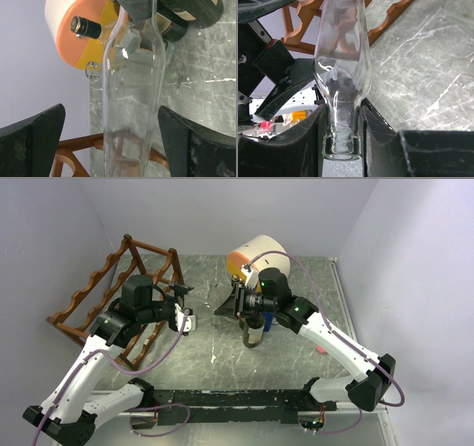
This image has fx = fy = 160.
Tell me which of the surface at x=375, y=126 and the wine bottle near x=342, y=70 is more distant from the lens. the wine bottle near x=342, y=70
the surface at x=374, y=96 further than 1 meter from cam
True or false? false
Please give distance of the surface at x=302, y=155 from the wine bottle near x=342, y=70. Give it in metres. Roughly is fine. around 0.08 meters
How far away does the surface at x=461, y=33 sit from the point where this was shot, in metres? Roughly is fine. around 0.35 meters
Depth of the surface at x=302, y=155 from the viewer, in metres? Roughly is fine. around 0.07 meters
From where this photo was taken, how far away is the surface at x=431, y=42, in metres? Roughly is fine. around 0.39 meters
